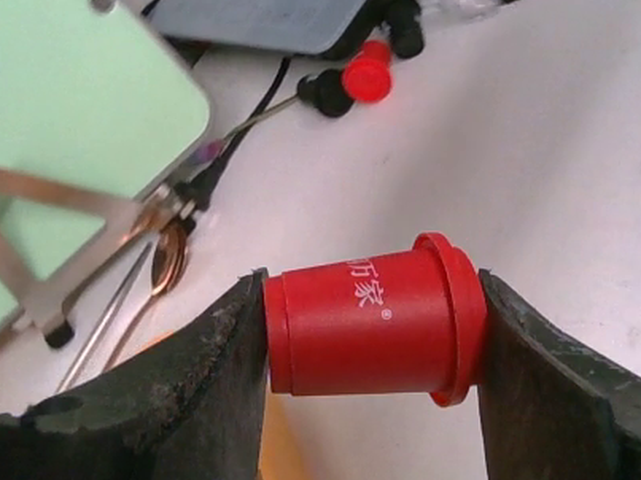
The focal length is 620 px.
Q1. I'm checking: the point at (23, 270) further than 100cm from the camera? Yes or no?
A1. No

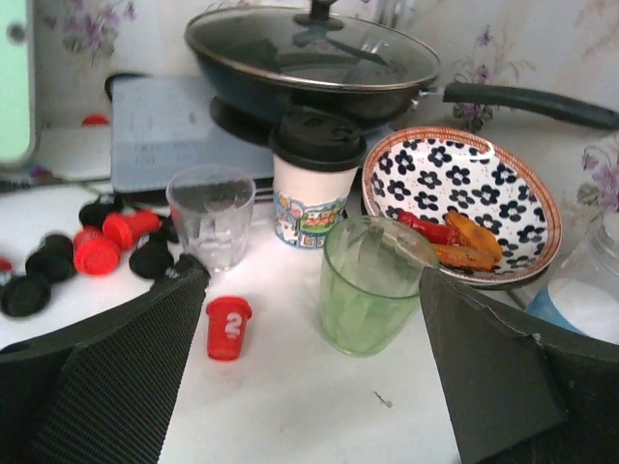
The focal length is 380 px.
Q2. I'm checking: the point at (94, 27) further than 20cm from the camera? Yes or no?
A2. Yes

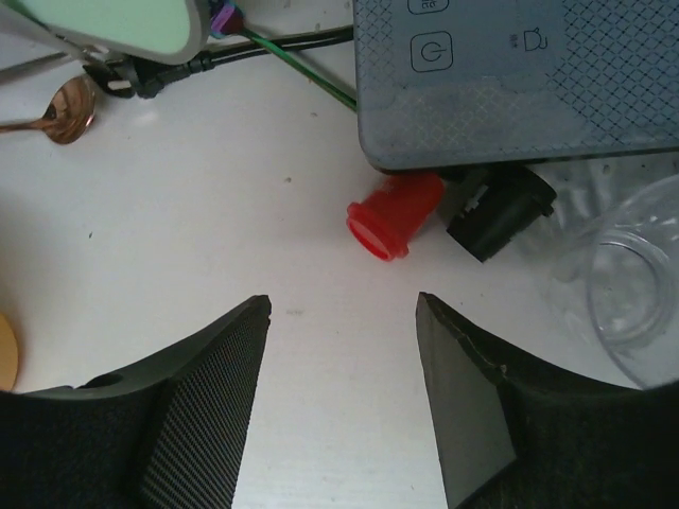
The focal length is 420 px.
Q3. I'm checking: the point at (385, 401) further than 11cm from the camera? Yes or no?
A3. Yes

